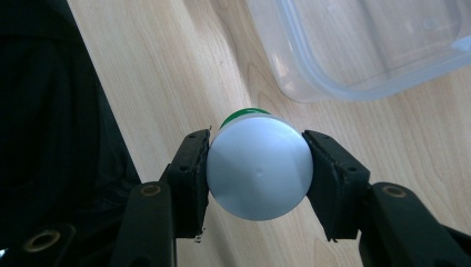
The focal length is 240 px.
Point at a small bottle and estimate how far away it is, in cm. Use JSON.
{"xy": [258, 169], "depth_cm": 8.6}
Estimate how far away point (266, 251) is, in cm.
22.8
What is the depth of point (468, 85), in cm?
22.1
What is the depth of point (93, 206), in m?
0.350
